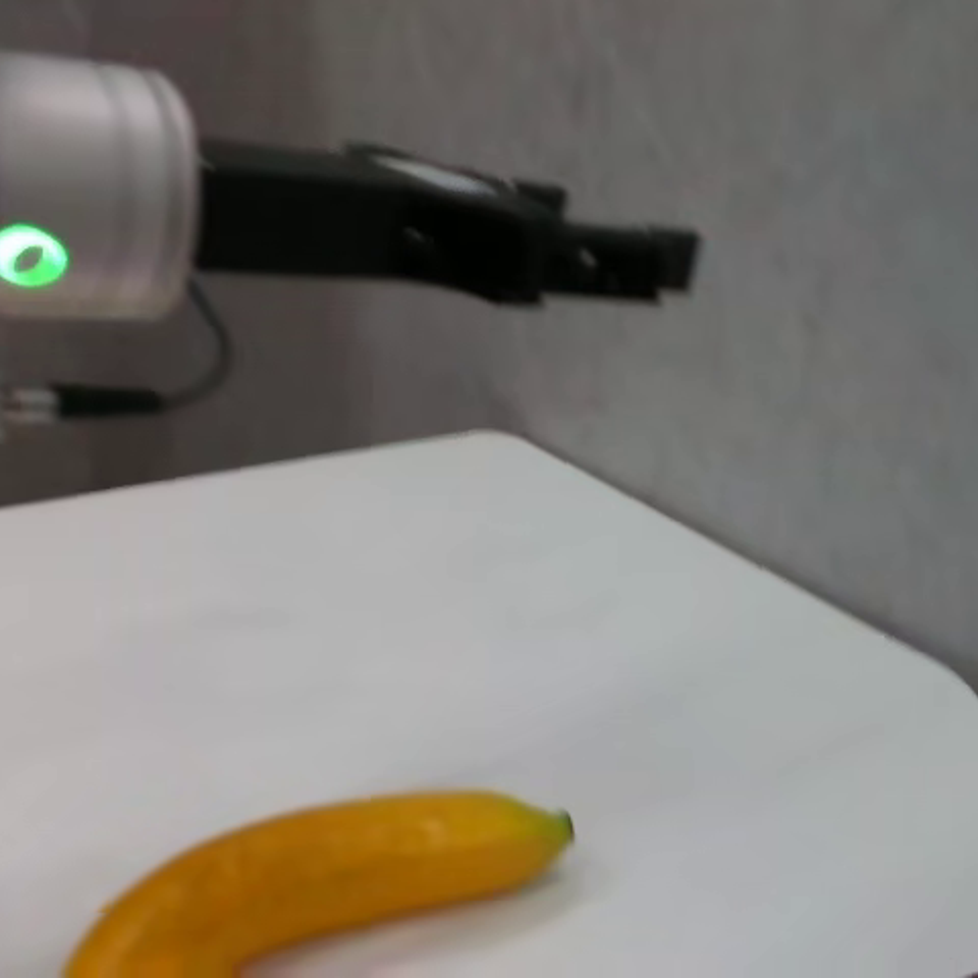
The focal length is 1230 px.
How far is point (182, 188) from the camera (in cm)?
27.6
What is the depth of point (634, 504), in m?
0.81
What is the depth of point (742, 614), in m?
0.69
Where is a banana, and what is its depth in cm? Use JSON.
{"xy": [316, 875], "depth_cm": 41.2}
